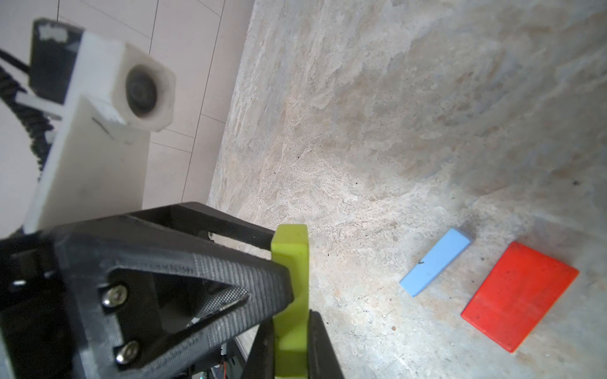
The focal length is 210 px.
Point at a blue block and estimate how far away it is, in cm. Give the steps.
Pixel: (454, 242)
Edge pixels: (406, 290), (463, 233)
Span in the image = sqrt((463 - 406)^2 + (290 - 233)^2) = 81 px
Real span ≈ 6.0 cm
Depth = focal length * real span / span in the image = 210 * 6.0 / 81 = 15.6 cm
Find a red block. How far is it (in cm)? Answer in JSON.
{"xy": [528, 280], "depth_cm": 12.9}
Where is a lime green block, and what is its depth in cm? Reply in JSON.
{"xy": [289, 248], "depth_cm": 8.2}
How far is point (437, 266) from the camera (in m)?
0.16
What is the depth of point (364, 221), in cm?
24.1
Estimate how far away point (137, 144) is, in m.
0.12
